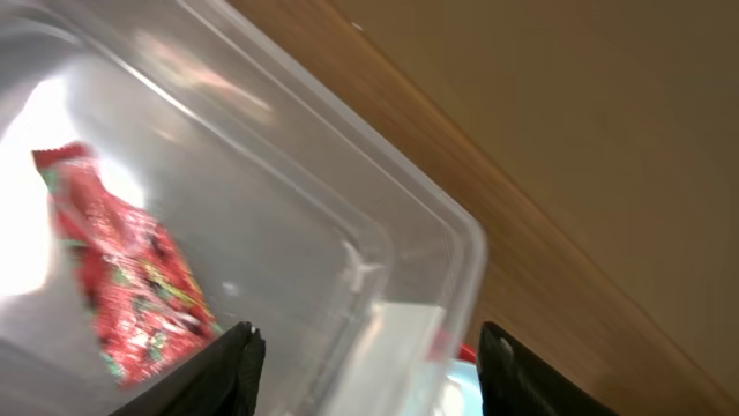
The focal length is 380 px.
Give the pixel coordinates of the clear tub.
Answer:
[462, 266]

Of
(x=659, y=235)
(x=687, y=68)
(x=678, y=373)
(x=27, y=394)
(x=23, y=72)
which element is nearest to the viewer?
(x=27, y=394)

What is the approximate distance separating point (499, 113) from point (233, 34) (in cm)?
24.8

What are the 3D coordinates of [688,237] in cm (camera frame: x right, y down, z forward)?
(31.7, 2.8, 36.9)

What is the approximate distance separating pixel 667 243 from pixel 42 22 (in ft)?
1.777

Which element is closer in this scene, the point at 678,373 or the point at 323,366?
the point at 323,366

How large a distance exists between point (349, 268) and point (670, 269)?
346 millimetres

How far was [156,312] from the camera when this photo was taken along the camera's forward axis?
0.706 ft

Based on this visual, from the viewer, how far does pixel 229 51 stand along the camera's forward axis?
204mm

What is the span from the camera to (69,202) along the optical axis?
0.692 ft

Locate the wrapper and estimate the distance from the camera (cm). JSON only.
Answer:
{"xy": [121, 277], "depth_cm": 21.2}

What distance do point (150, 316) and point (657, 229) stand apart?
44.3 centimetres

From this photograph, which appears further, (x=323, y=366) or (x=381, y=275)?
(x=381, y=275)

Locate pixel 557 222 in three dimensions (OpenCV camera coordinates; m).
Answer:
(0.195, 0.014, 0.390)

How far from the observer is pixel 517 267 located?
36.5 centimetres

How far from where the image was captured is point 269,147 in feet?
0.885

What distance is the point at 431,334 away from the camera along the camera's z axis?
19.6 centimetres

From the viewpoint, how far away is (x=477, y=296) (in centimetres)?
33.5

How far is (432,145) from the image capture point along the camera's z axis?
1.141ft
